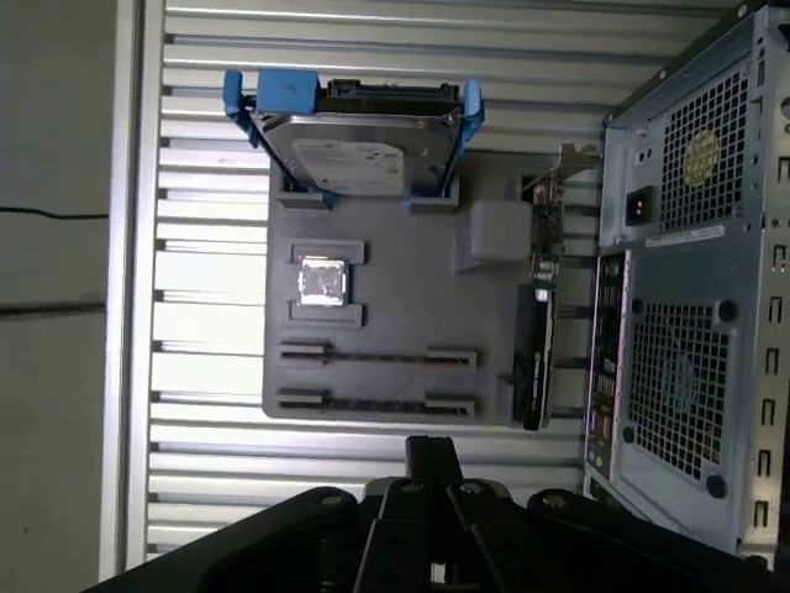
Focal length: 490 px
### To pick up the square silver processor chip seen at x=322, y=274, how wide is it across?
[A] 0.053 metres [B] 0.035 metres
[B] 0.035 metres

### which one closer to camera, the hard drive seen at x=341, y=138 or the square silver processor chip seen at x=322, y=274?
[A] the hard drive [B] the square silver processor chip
[A] the hard drive

